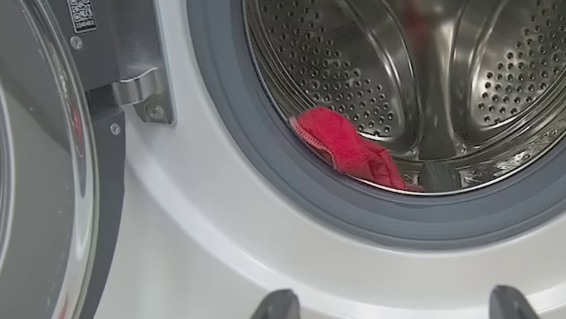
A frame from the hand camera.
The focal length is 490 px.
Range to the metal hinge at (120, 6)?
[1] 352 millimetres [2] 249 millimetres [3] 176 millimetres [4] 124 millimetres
[1] 352 millimetres
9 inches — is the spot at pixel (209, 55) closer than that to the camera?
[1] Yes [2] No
[2] No
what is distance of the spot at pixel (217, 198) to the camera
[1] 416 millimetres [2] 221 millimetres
[1] 416 millimetres
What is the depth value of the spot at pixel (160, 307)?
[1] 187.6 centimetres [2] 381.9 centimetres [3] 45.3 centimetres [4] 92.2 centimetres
[3] 45.3 centimetres
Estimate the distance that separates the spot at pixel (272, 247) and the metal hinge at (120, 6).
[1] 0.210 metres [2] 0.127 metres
[1] 0.210 metres
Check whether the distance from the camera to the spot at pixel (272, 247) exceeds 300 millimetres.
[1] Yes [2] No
[1] Yes
